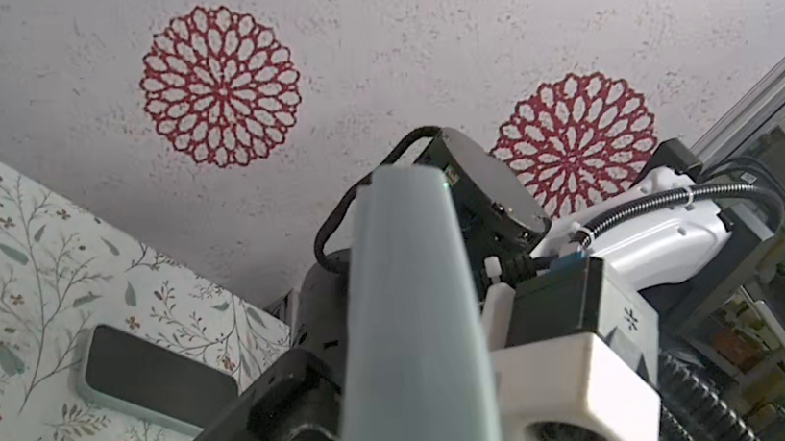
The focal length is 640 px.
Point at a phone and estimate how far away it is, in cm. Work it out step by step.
Location: (135, 379)
Opposite edges: (142, 417), (169, 350)
Span in the image = √((169 − 142)² + (417 − 350)²) = 72 px
Real span ≈ 6.6 cm
Distance from the camera = focal length × real span / span in the image = 640 × 6.6 / 72 = 58.7 cm
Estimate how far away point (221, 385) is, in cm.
61.4
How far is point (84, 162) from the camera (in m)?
0.726
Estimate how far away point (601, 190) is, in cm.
81.6
